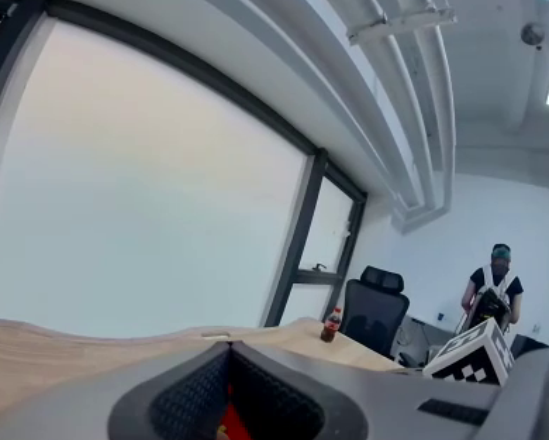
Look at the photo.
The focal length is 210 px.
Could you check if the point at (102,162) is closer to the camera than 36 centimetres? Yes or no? no
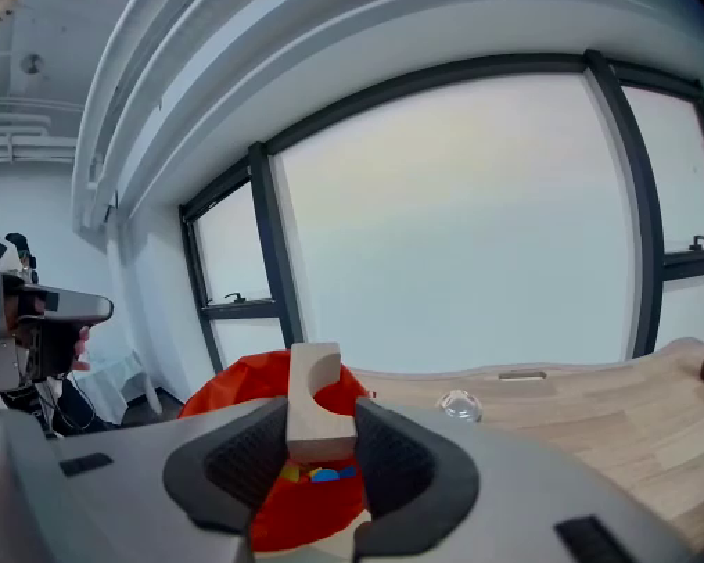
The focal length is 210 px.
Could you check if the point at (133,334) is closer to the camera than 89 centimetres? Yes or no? no
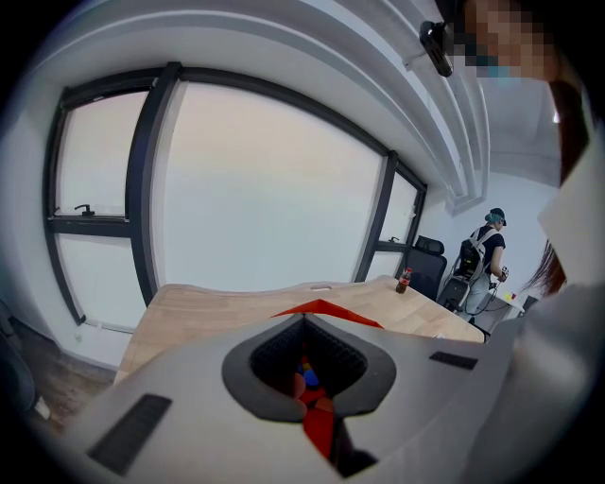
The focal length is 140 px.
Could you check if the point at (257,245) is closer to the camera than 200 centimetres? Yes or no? yes
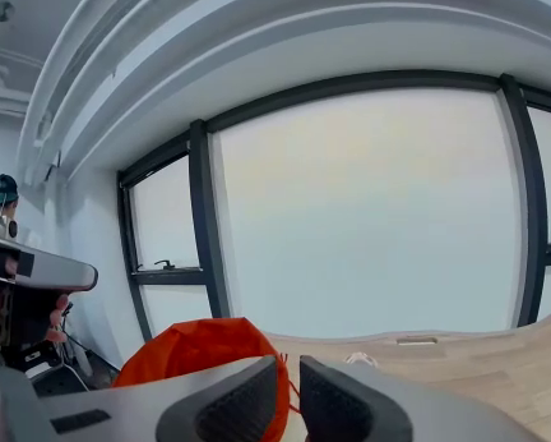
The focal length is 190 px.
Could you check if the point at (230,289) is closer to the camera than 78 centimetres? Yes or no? no
